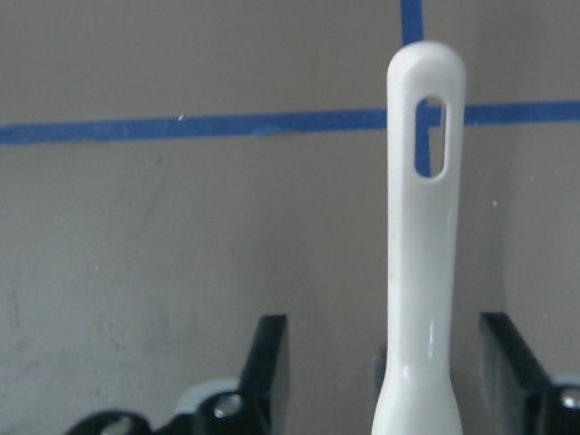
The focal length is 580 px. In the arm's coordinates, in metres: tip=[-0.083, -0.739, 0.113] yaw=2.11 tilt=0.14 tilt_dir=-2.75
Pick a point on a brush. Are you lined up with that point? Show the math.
Brush: at (425, 236)
Spot straight below the gripper: (364, 272)
Error right in the image ≈ 0.019 m
Error up in the image ≈ 0.025 m
Image right, in the arm's axes = (cos(yaw), sin(yaw)) = (cos(2.11), sin(2.11)) = (-0.513, 0.858)
Image up, in the arm's axes = (-sin(yaw), cos(yaw)) = (-0.858, -0.513)
Move = error right × image right + error up × image up = 0.019 × (-0.513, 0.858) + 0.025 × (-0.858, -0.513) = (-0.031, 0.003) m
Goal = tip + move = (-0.083, -0.739) + (-0.031, 0.003) = (-0.114, -0.736) m
Distance to move = √((-0.031)² + 0.003²) = 0.031 m
Lined up (within 0.02 m)? 0.031 ≥ 0.02, so no
